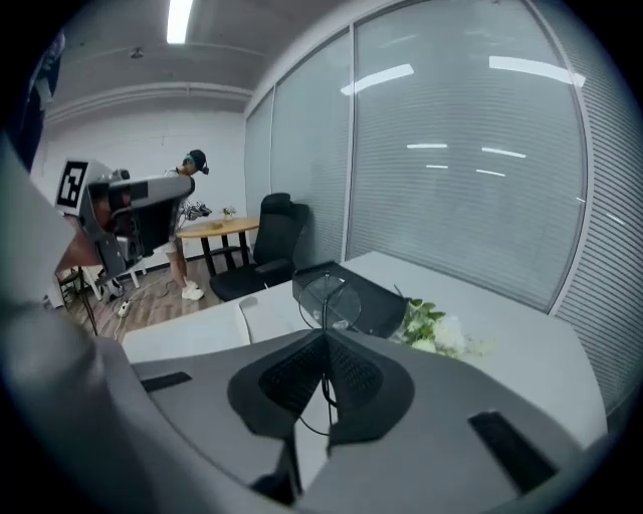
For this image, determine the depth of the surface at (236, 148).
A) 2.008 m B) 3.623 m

A

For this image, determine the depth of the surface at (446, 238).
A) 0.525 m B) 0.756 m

A

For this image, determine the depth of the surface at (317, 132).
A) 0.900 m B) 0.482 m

A

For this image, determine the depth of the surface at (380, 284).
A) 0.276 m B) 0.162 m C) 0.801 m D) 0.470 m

D

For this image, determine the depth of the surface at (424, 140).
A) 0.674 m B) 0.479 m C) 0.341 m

B

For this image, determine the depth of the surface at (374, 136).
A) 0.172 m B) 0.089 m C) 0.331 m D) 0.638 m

D

